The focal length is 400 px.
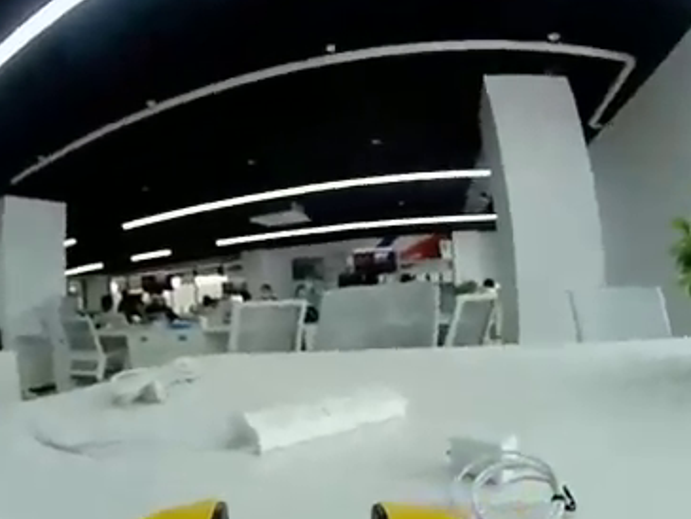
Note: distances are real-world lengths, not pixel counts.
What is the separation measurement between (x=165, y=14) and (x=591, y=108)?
3215 millimetres

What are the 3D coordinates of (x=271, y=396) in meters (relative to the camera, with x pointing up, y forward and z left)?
(-0.233, 0.648, 0.125)

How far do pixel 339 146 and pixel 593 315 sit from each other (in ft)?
10.84

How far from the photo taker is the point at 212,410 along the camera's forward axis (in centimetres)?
55.1

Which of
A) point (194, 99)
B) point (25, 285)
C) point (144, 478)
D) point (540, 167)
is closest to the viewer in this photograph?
point (144, 478)

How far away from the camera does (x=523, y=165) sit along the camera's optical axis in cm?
262.7

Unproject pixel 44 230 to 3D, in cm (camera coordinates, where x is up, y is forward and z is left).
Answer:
(55.1, 400.5, 369.7)

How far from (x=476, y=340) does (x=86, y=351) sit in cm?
305.7

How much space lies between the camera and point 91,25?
1967 mm

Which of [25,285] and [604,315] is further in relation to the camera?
[25,285]

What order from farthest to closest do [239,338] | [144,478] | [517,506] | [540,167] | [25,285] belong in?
[25,285], [540,167], [239,338], [144,478], [517,506]

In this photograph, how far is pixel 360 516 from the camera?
0.24 meters

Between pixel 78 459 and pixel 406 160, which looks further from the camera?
pixel 406 160

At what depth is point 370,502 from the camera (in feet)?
0.84

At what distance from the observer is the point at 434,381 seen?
70.6 cm

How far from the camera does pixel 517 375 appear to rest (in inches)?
27.66

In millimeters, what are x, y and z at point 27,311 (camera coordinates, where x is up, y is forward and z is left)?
(-429, 3543, 3631)

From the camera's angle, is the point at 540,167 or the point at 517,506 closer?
the point at 517,506

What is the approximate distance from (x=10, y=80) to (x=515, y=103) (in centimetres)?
384.1

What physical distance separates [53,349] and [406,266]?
3.90m

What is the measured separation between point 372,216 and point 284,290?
1.30 meters

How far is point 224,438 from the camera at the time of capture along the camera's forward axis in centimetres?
40.9

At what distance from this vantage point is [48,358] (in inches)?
138.10
